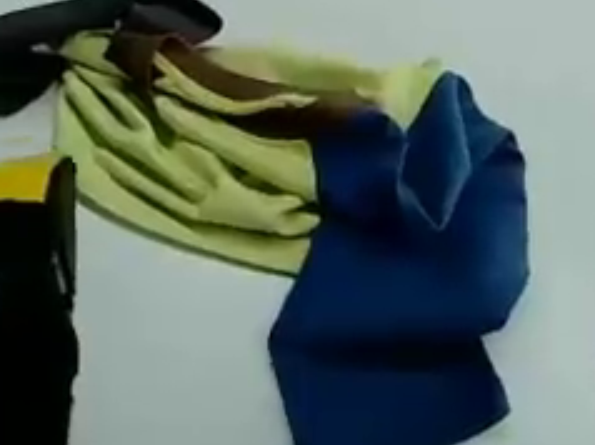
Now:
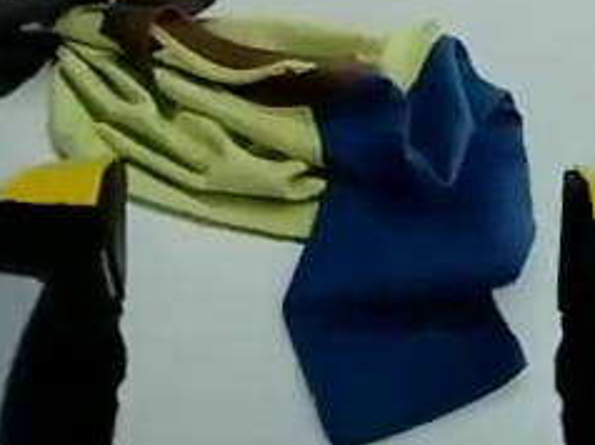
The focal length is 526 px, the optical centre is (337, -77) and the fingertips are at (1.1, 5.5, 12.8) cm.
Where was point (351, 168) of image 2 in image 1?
[342, 205]
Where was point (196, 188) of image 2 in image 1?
[189, 218]
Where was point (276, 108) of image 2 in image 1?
[273, 141]
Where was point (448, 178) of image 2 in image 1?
[440, 220]
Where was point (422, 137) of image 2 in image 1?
[416, 176]
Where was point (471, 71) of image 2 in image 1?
[473, 109]
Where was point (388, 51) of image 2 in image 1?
[388, 86]
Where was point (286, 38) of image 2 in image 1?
[287, 70]
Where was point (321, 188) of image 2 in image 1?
[314, 224]
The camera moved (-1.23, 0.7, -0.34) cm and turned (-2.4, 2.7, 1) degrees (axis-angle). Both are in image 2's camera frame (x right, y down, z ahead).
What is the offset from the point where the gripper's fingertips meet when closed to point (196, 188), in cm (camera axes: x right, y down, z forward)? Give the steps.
Match in image 1: (189, 218)
Lens distortion: too large to triangulate
Depth by eye ≈ 24.5 cm
Right of the camera ≈ -7.4 cm
Down from the camera ≈ 14.0 cm
From the fingertips = (right, down, depth) − fingertips = (-7.4, 14.0, 24.5) − (1.1, 5.5, 12.8) = (-8.5, 8.5, 11.7) cm
Would closing now pinch that exact spot? no
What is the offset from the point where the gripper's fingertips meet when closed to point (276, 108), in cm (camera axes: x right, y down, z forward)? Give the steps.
Match in image 1: (273, 141)
Lens distortion: noticeable, but triangulation still works here
With the camera's turn undone = (273, 141) rotated by (2.4, -2.7, -1) degrees = (253, 118)
Disparity in x = 253 − 276 = -23 px
Pixels from centre = 253 − 337 = -84 px
Depth = (focal length × move right − pixels from centre × move ahead) ÷ disparity = (526 × (-1.23) − (-84) × (-0.34)) ÷ (-23) = (-646.98 − 28.56) ÷ (-23) = -675.54 ÷ (-23) = 29.4 cm
Right of the camera ≈ -3.6 cm
Down from the camera ≈ 10.9 cm
From the fingertips = (right, down, depth) − fingertips = (-3.6, 10.9, 29.4) − (1.1, 5.5, 12.8) = (-4.7, 5.4, 16.6) cm
Would closing now pinch that exact spot? no
